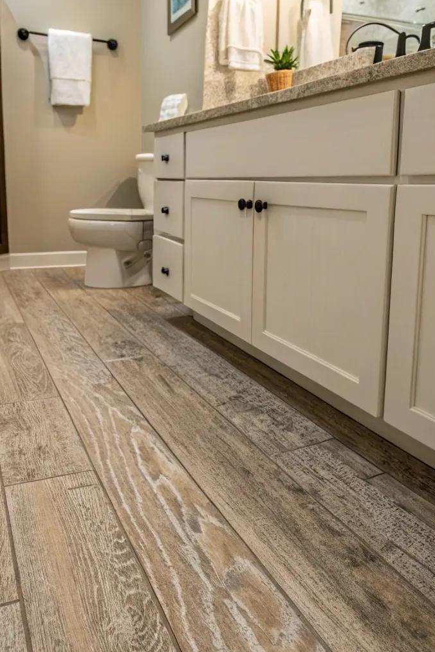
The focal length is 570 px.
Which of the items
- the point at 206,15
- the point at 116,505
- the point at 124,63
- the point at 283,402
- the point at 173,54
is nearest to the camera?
the point at 116,505

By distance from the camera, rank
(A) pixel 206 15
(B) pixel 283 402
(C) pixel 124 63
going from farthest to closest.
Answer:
(C) pixel 124 63 > (A) pixel 206 15 > (B) pixel 283 402

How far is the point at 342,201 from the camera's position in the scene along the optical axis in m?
1.21

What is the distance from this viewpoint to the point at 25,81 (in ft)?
11.1

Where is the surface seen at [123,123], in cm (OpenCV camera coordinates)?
(-62, -134, 370)

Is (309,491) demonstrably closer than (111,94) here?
Yes

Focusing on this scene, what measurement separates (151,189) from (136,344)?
1.54 meters

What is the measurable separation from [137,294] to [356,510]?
1984mm

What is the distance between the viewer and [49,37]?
3.33m

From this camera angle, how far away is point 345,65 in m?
1.92

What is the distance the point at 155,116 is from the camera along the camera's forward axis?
3453mm

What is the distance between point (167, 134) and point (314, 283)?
117 centimetres

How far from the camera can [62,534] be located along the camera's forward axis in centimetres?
97

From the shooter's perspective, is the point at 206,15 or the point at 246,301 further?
the point at 206,15

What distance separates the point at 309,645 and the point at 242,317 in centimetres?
104

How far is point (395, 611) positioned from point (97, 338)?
1.48 metres

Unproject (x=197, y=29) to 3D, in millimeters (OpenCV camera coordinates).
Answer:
(-95, -1418, 2692)

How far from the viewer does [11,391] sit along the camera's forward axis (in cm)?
158

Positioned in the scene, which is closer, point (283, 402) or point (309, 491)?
point (309, 491)

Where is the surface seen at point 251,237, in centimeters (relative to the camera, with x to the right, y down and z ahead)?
(9, -25, 162)

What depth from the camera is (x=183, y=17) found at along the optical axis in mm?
2809

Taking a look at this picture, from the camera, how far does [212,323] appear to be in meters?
2.17

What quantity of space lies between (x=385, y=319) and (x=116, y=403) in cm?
73
